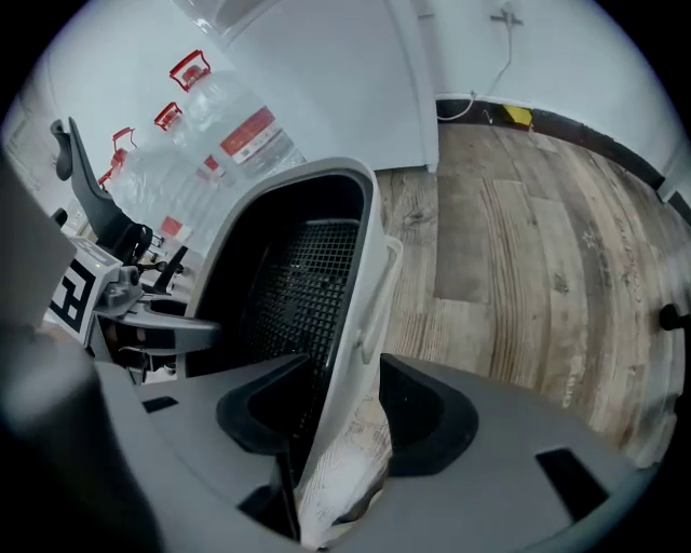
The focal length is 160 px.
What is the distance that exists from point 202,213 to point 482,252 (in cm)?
71.6

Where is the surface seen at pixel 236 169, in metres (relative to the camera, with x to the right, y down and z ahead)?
(-0.337, -0.329, 0.400)

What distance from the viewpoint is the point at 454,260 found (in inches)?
8.64

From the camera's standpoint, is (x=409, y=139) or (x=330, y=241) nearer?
(x=330, y=241)

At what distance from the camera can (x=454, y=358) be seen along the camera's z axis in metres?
0.176

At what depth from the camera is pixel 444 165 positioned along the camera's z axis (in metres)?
0.283

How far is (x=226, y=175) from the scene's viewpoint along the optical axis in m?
0.442

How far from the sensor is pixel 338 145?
0.923ft

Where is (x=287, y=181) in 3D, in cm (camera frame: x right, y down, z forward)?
(-5.3, -8.6, 13.4)

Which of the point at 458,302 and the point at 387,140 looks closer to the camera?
the point at 458,302

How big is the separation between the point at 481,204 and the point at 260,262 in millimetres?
358

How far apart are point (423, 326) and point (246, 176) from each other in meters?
0.603

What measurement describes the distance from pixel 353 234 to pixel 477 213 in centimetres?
24.5

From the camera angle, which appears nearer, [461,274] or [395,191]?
[461,274]

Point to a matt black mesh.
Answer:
[294, 283]

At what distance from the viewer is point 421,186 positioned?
0.286 m

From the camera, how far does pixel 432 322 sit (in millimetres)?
203

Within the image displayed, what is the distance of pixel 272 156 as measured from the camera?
0.401m
